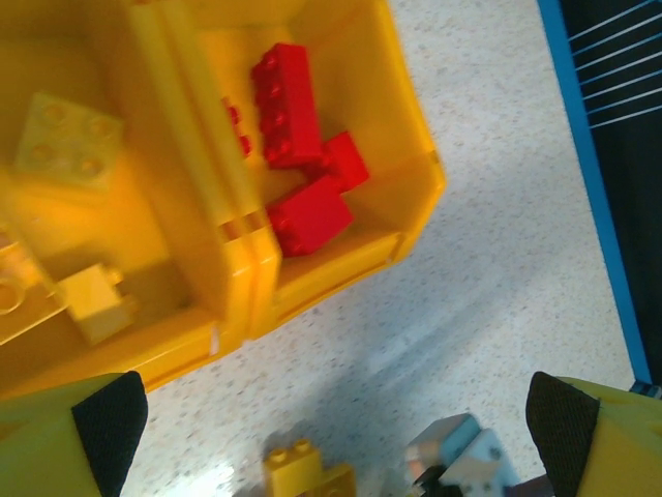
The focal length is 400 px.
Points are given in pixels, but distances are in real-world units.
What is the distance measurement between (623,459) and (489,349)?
1.013ft

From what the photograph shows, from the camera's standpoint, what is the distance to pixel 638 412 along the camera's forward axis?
0.070 m

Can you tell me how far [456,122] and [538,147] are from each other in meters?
0.130

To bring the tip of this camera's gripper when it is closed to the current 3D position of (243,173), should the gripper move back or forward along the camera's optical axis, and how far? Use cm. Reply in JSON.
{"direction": "forward", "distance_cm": 6.1}

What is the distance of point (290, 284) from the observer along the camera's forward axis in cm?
19.9

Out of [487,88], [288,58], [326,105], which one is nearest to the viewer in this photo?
[288,58]

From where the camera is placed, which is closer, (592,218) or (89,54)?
(89,54)

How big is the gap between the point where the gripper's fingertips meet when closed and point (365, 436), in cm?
20.6

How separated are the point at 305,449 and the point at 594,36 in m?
0.547

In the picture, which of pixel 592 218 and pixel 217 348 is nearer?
pixel 217 348

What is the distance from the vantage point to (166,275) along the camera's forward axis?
208 mm

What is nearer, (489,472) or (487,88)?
(489,472)

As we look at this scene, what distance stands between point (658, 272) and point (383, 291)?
16.93 inches

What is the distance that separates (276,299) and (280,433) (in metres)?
0.098

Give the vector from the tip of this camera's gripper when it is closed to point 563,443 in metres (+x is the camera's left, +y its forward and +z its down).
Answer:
(-0.045, -0.013, 0.005)

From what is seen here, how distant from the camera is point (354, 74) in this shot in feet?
0.749

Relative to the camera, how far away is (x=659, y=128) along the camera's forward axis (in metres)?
0.454

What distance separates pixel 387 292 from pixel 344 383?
0.233 feet

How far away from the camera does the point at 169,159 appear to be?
159 millimetres

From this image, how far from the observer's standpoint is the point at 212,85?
0.495 ft

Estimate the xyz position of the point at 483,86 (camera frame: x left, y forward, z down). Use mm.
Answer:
(-144, 376, -152)

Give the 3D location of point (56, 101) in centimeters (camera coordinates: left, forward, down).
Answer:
(10.6, 15.4, -5.6)

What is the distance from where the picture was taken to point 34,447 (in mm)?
60

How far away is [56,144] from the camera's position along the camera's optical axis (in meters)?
0.154

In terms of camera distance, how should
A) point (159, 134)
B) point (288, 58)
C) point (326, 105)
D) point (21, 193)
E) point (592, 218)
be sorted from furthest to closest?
point (592, 218) → point (326, 105) → point (288, 58) → point (21, 193) → point (159, 134)

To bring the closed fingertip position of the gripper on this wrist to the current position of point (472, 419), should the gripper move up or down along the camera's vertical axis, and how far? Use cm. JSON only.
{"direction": "down", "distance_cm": 5.2}

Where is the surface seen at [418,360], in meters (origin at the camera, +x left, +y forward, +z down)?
(-0.067, 0.306, 0.086)
